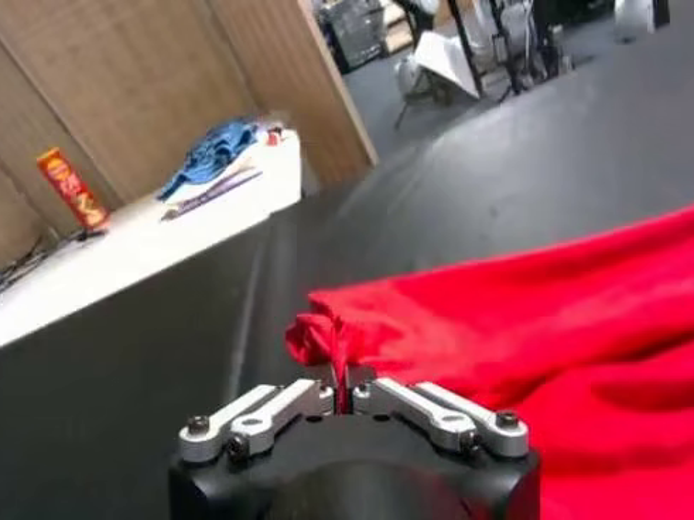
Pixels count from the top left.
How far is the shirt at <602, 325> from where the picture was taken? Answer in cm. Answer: I'd estimate 25.4 centimetres.
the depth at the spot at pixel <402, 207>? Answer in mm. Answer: About 470 millimetres.
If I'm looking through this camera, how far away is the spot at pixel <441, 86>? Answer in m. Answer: I'd estimate 3.369 metres.
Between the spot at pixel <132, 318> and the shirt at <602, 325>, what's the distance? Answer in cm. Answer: Estimated: 49.8 centimetres.
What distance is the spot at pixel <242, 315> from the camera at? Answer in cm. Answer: Depth: 43.2 centimetres.
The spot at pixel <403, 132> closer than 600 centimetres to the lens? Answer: Yes
